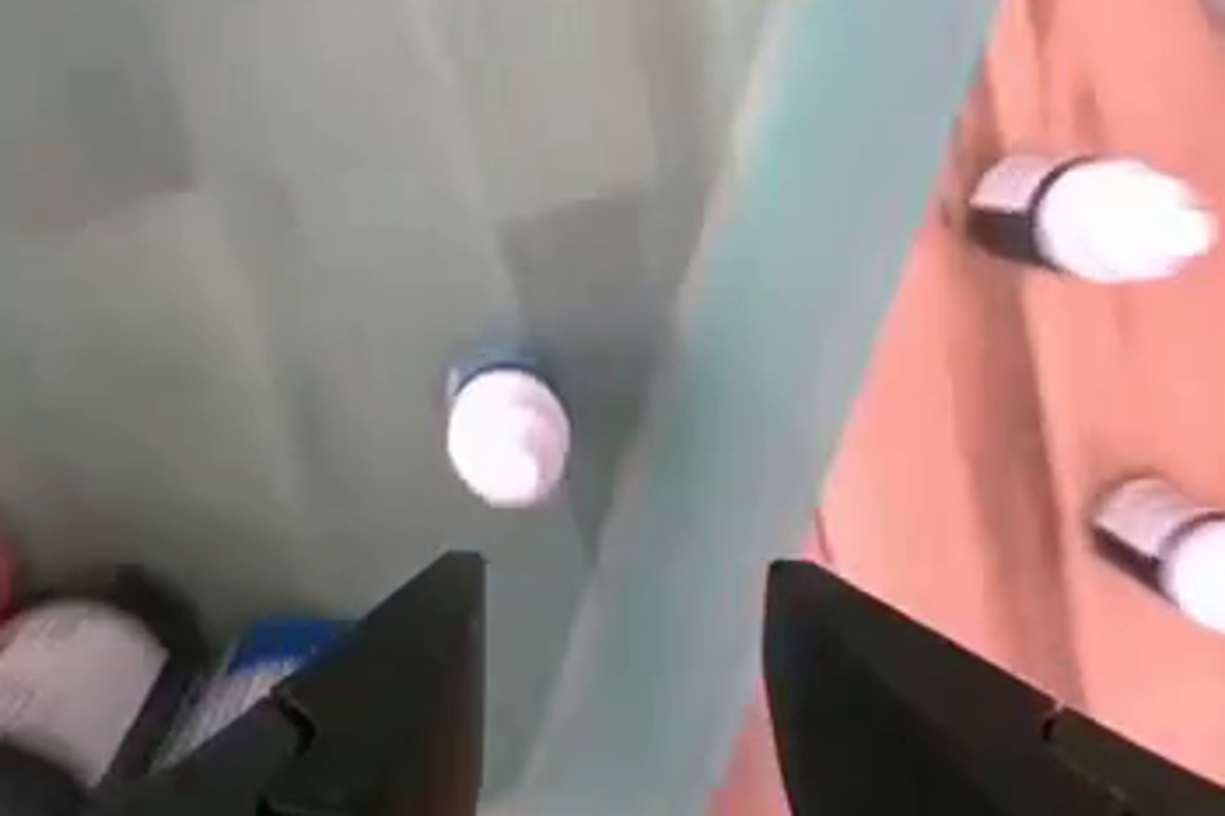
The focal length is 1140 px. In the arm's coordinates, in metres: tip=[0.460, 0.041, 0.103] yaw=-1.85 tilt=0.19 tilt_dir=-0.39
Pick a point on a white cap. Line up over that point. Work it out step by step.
White cap: at (509, 411)
Spot straight below the gripper: (591, 448)
Gap right in the image ≈ -0.014 m
Gap up in the image ≈ 0.013 m
Image right, in the arm's axes = (cos(yaw), sin(yaw)) = (cos(-1.85), sin(-1.85)) = (-0.276, -0.961)
Image up, in the arm's axes = (-sin(yaw), cos(yaw)) = (0.961, -0.276)
Move = gap right × image right + gap up × image up = -0.014 × (-0.276, -0.961) + 0.013 × (0.961, -0.276) = (0.016, 0.010) m
New position = tip + move = (0.460, 0.041) + (0.016, 0.010) = (0.476, 0.051) m
Distance to move = √(0.016² + 0.010²) = 0.019 m
Lined up already (within 0.02 m)? 0.019 < 0.02, so yes
